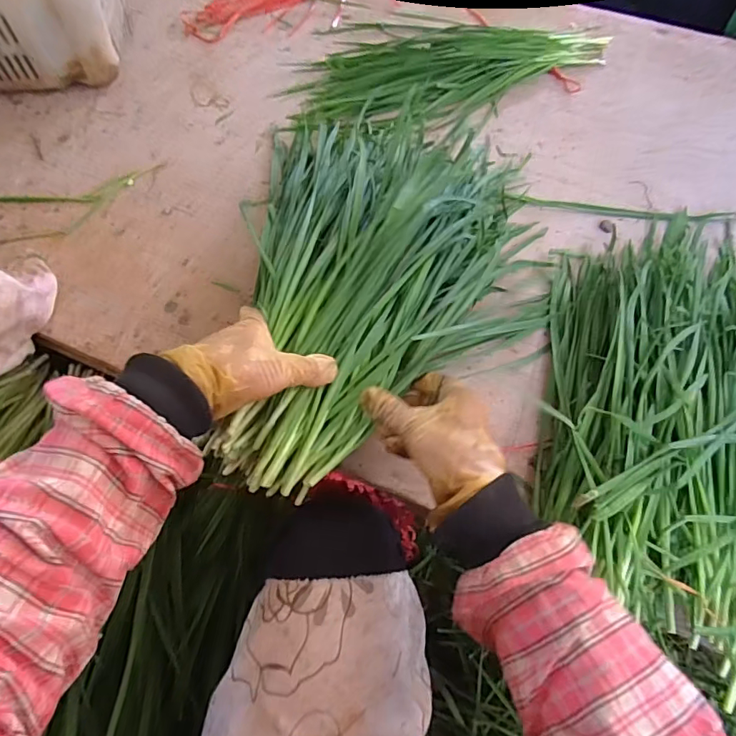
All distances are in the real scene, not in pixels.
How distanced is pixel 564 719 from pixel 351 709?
15.3 centimetres

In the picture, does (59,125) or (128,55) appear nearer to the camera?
(59,125)

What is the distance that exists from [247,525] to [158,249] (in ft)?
1.093

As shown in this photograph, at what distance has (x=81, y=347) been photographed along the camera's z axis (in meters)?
0.485

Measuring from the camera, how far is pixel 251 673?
0.366 m

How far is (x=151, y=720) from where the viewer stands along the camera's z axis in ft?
1.581

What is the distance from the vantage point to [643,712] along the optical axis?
244 millimetres

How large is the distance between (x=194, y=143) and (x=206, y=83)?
12.9 cm

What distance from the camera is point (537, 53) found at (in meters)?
0.718

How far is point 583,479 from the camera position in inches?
15.64

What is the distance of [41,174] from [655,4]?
1.185 meters

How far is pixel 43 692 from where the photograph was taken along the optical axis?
235 mm

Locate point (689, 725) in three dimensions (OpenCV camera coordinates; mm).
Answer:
(157, 175, 240)

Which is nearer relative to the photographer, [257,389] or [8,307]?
[257,389]

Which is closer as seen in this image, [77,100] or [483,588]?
[483,588]

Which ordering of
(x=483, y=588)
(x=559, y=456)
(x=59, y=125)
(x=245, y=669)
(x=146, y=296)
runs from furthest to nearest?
(x=59, y=125)
(x=146, y=296)
(x=559, y=456)
(x=245, y=669)
(x=483, y=588)

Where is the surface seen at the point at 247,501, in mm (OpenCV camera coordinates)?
(-143, 159, 583)

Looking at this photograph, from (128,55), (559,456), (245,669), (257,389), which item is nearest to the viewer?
(257,389)

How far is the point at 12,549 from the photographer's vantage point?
8.98 inches

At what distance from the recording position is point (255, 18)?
777 mm

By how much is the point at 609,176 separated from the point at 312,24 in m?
0.519

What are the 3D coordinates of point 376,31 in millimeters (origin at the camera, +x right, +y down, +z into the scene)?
(13, -535, 779)

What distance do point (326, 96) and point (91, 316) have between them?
0.435 metres
